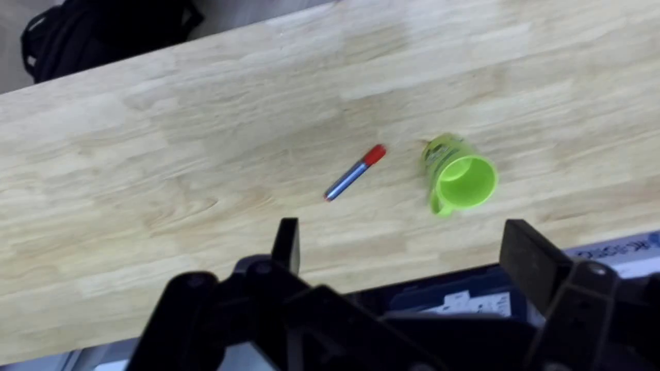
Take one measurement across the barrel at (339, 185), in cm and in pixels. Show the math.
Real span ≈ 9.3 cm
Endpoints: (325, 199), (365, 162)
Span in the image = √((365 - 325)² + (199 - 162)²) = 54 px
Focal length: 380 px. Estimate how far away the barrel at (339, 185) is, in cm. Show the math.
Distance from the camera = focal length · real span / span in the image = 380 · 9.3 / 54 = 65.4 cm
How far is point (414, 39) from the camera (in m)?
0.535
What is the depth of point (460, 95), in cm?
57.2
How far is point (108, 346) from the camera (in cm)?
117.2
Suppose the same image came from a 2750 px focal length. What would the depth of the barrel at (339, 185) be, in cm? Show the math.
Distance from the camera = focal length · real span / span in the image = 2750 · 9.3 / 54 = 473.6 cm
